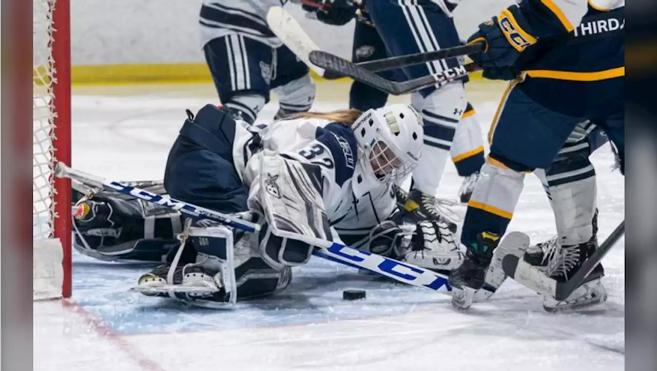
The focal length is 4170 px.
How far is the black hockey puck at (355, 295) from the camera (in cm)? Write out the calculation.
Endpoints: (342, 295), (365, 295)
Real span ~ 6.7 cm
Apparent span = 365 - 342 = 23 px
Distance = focal length * real span / apparent span = 4170 * 6.7 / 23 = 1214.7 cm
